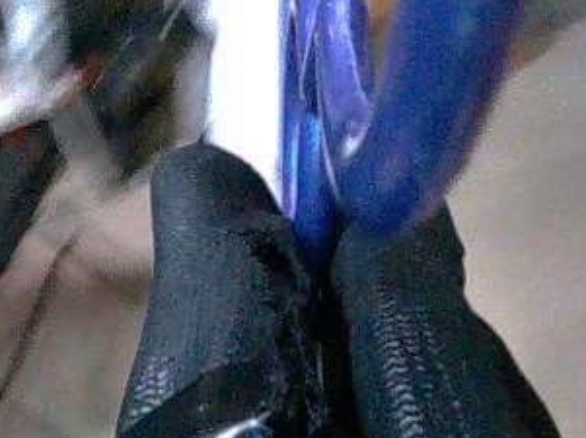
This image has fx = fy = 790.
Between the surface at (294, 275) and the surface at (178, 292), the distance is 1.1 centimetres.
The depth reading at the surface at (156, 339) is 6.7 centimetres.
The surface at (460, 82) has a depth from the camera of 6.8 centimetres.
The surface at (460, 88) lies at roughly 6.8 centimetres from the camera.
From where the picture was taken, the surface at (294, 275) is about 7.2 centimetres away.
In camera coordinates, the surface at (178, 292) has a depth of 6.9 centimetres.
